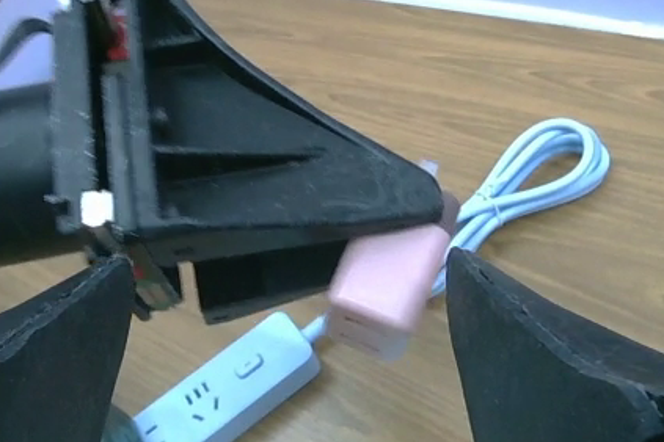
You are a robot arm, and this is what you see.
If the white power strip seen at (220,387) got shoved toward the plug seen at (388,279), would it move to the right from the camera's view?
yes
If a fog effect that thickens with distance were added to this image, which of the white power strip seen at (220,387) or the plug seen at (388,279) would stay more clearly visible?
the plug
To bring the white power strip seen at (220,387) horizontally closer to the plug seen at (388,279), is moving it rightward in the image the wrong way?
no
